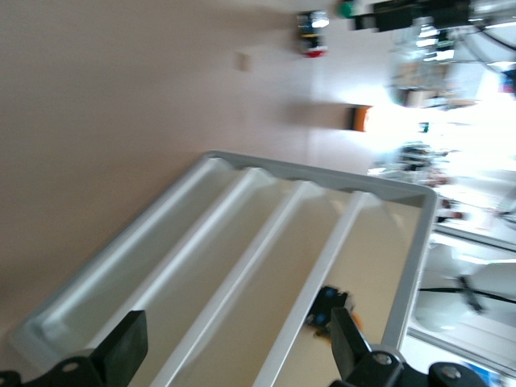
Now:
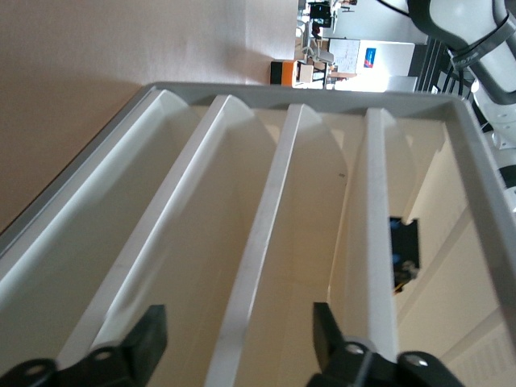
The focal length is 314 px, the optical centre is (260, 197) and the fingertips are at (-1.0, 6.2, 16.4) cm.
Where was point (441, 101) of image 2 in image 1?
[418, 192]
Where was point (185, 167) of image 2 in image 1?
[206, 222]
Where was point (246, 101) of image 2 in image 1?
[271, 172]
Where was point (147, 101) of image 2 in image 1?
[198, 166]
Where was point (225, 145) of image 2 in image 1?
[251, 203]
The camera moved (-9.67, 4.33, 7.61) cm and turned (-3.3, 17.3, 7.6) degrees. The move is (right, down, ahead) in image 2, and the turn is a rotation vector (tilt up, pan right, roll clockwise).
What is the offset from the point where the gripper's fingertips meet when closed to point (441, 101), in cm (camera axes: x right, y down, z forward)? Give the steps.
Same point in image 1: (418, 192)
Lens distortion: small
Without the rotation = (418, 192) rotated by (3.3, -17.3, -7.6) degrees = (310, 162)
Shift in x = 310 - 441 = -131 px
Pixels from centre = 310 - 260 = 50 px
Depth = (focal length × move right - pixels from centre × move ahead) / shift = (314 × (-9.67) - 50 × 7.61) / (-131) = (-3036.38 - 380.5) / (-131) = -3416.88 / (-131) = 26.1 cm
Right of the camera ≈ 15.2 cm
Down from the camera ≈ -8.1 cm
Offset = (right, down, depth) - fingertips = (15.2, -8.1, 26.1) - (-1.0, 6.2, 16.4) = (16.2, -14.3, 9.7) cm
Would the fingertips close on that exact spot? no
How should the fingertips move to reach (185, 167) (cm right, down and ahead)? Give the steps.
Same point in image 1: (206, 222)
Lens distortion: small
Without the rotation = (206, 222) rotated by (3.3, -17.3, -7.6) degrees = (103, 220)
Shift in x = 103 - 185 = -82 px
Pixels from centre = 103 - 260 = -157 px
Depth = (focal length × move right - pixels from centre × move ahead) / shift = (314 × (-9.67) - (-157) × 7.61) / (-82) = (-3036.38 - (-1194.77)) / (-82) = -1841.61 / (-82) = 22.5 cm
Right of the camera = (x - centre x) × depth / focal length = (185 - 260) × 22.5 / 314 = -5.4 cm
Down from the camera = (y - centre y) × depth / focal length = (167 - 197) × 22.5 / 314 = -2.1 cm
Offset = (right, down, depth) - fingertips = (-5.4, -2.1, 22.5) - (-1.0, 6.2, 16.4) = (-4.4, -8.3, 6.1) cm
Would the fingertips close on that exact spot? no
